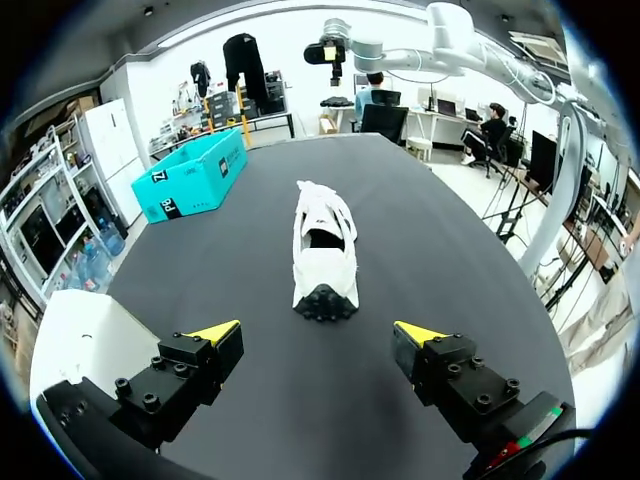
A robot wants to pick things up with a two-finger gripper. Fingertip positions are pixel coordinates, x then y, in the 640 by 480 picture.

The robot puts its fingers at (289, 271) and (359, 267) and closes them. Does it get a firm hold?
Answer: No

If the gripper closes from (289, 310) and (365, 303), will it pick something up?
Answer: No

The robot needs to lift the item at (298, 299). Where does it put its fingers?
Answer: [[291, 227], [349, 224]]

